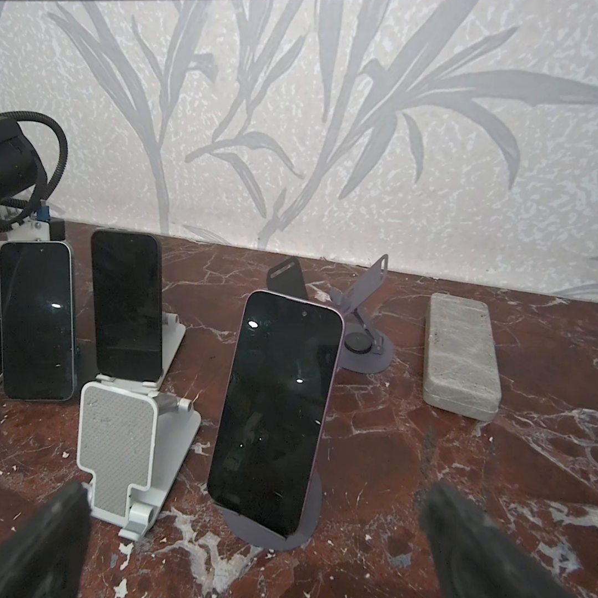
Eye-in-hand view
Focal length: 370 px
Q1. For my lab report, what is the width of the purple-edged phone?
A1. 0.069 metres

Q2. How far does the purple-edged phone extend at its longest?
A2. 0.145 metres

